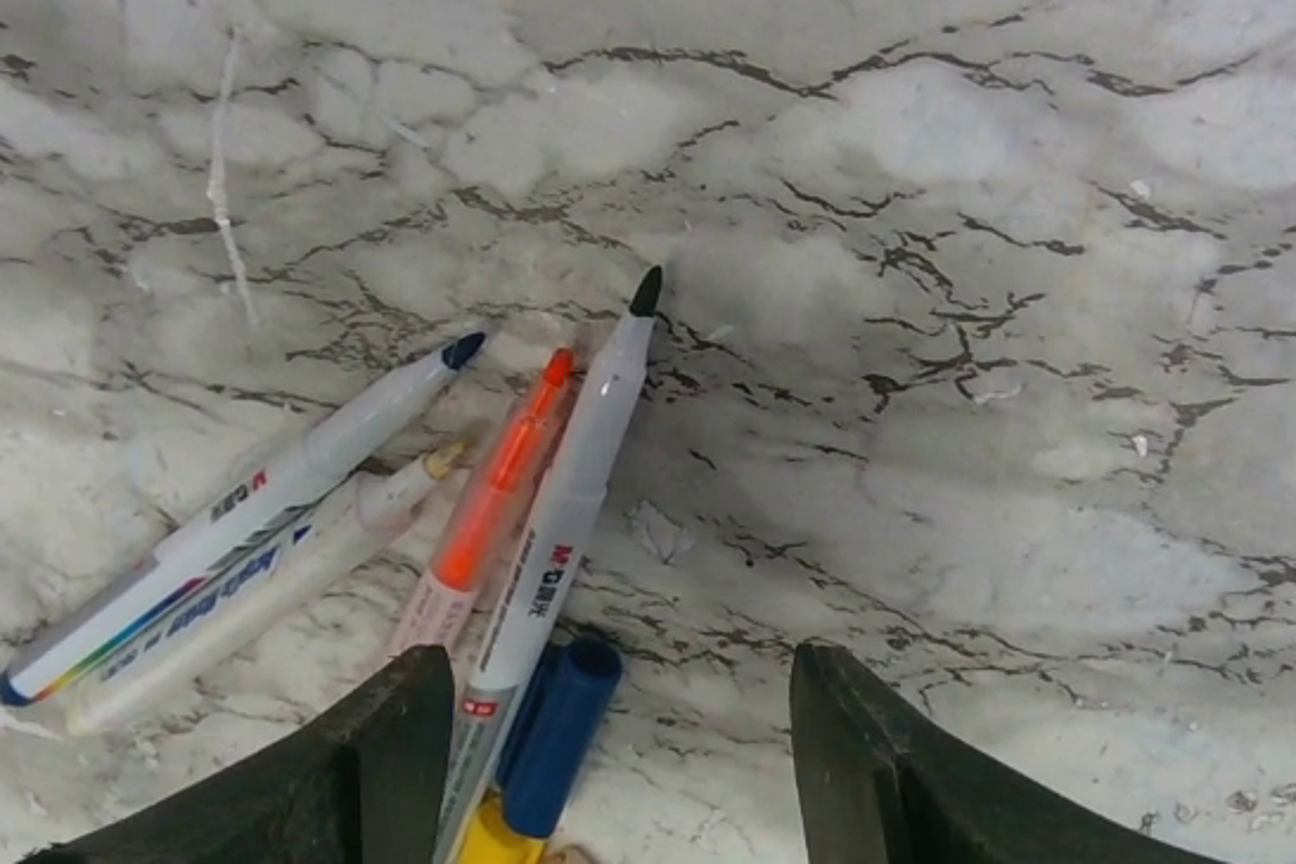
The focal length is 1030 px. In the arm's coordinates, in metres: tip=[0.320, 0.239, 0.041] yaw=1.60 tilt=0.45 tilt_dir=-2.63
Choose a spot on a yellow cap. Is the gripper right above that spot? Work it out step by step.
Yellow cap: at (498, 853)
Where the gripper would land: (661, 581)
Gap right in the image ≈ -0.031 m
Gap up in the image ≈ -0.059 m
Image right, in the arm's axes = (cos(yaw), sin(yaw)) = (cos(1.60), sin(1.60)) = (-0.029, 1.000)
Image up, in the arm's axes = (-sin(yaw), cos(yaw)) = (-1.000, -0.029)
Move = gap right × image right + gap up × image up = -0.031 × (-0.029, 1.000) + (-0.059) × (-1.000, -0.029) = (0.060, -0.029) m
Goal = tip + move = (0.320, 0.239) + (0.060, -0.029) = (0.380, 0.210) m
Distance to move = √(0.060² + (-0.029)²) = 0.067 m
Lined up (within 0.02 m)? 0.067 ≥ 0.02, so no
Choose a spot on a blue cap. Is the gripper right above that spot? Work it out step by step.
Blue cap: at (576, 680)
Where the gripper would land: (661, 581)
Gap right in the image ≈ -0.013 m
Gap up in the image ≈ -0.017 m
Image right, in the arm's axes = (cos(yaw), sin(yaw)) = (cos(1.60), sin(1.60)) = (-0.029, 1.000)
Image up, in the arm's axes = (-sin(yaw), cos(yaw)) = (-1.000, -0.029)
Move = gap right × image right + gap up × image up = -0.013 × (-0.029, 1.000) + (-0.017) × (-1.000, -0.029) = (0.017, -0.013) m
Goal = tip + move = (0.320, 0.239) + (0.017, -0.013) = (0.337, 0.226) m
Distance to move = √(0.017² + (-0.013)²) = 0.021 m
Lined up (within 0.02 m)? 0.021 ≥ 0.02, so no
